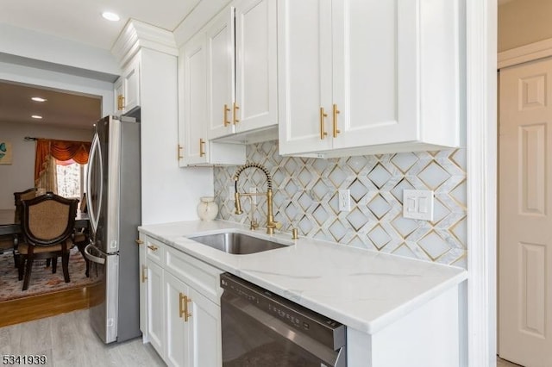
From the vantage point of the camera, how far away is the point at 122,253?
224 cm

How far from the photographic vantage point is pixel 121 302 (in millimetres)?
2232

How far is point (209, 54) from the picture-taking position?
2047 millimetres

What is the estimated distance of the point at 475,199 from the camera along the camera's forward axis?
111 centimetres

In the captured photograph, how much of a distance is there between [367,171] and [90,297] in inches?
97.8

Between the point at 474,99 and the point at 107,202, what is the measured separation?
223 cm

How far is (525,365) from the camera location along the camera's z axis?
202 centimetres

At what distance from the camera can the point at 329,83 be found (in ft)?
3.95

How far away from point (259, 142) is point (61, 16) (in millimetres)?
1698

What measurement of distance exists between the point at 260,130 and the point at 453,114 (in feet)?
3.02

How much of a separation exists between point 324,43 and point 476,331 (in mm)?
1232

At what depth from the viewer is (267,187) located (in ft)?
6.64

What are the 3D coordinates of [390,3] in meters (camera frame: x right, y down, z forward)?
(0.38, -0.60, 1.02)

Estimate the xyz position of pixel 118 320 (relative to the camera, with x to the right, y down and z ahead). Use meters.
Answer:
(-1.14, 0.99, 2.22)

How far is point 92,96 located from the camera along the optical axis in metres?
3.04

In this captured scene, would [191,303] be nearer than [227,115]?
Yes

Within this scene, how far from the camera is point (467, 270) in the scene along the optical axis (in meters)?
1.13

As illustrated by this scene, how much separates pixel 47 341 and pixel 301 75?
2675 mm

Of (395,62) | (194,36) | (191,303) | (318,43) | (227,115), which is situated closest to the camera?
(395,62)

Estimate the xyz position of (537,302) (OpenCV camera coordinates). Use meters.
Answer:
(1.65, 0.75, 1.93)

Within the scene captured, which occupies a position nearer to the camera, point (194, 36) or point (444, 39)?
point (444, 39)

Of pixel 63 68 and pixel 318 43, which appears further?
pixel 63 68

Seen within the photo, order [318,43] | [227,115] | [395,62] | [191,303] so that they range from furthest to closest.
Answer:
[227,115] > [191,303] > [318,43] > [395,62]
